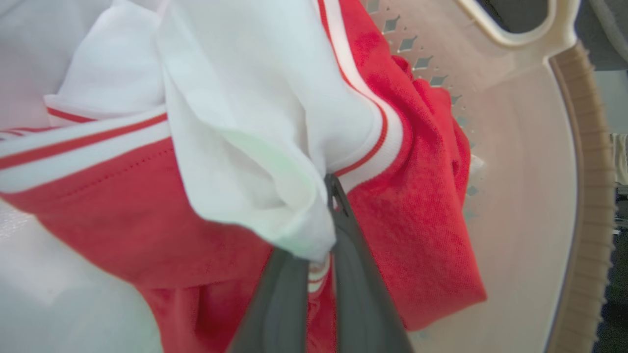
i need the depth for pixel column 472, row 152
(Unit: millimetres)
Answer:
135mm
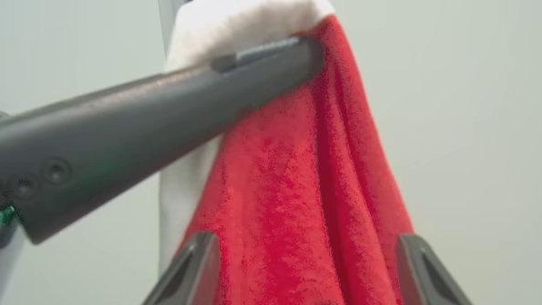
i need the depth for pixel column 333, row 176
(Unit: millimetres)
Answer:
137mm
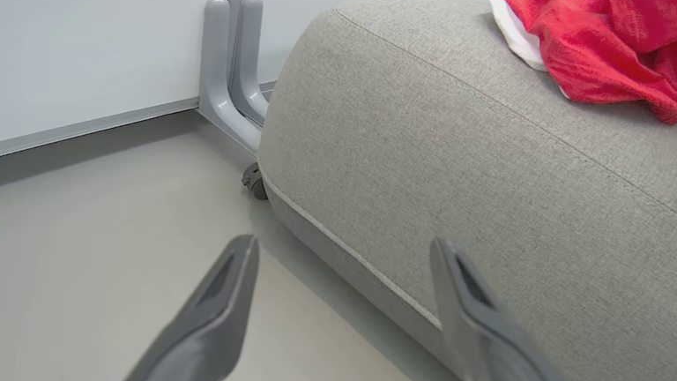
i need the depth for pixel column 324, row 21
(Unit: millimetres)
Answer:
461mm
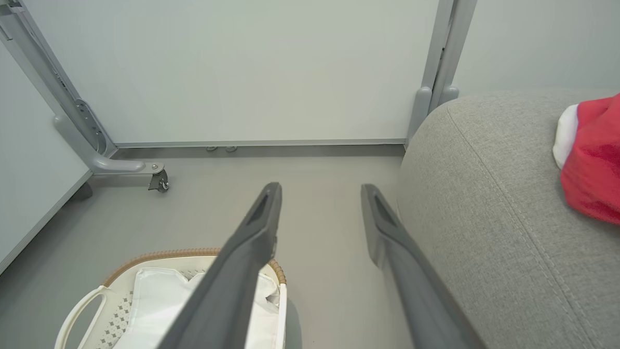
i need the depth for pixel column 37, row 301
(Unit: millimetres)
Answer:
533mm
